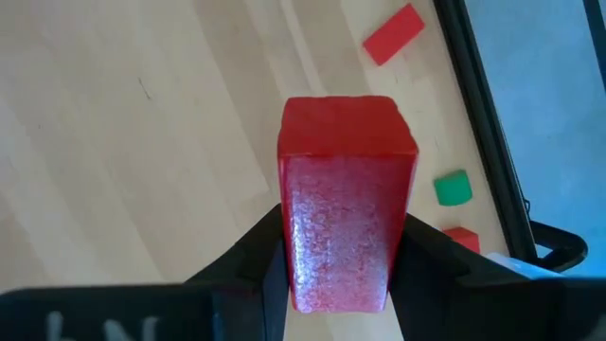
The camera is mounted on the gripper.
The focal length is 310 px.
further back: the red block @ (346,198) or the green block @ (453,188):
the green block
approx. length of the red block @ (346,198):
66 millimeters
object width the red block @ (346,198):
30 millimeters
